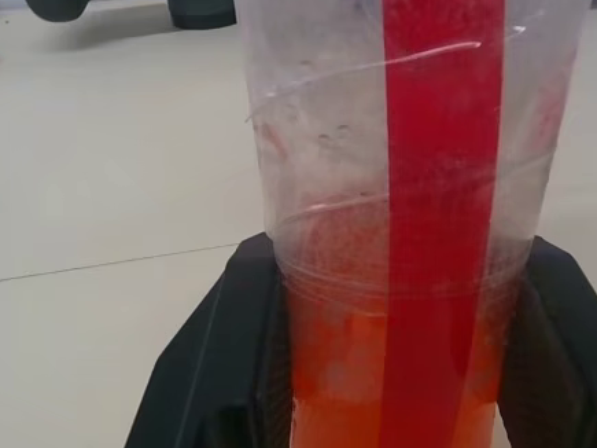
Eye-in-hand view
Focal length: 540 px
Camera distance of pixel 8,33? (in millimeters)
About 458 mm
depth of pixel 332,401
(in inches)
About 3.0 in
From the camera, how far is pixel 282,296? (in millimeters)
About 73 mm
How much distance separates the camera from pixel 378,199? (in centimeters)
About 6.2 cm
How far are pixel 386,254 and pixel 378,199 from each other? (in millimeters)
About 7 mm
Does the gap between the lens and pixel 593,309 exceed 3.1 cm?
Yes
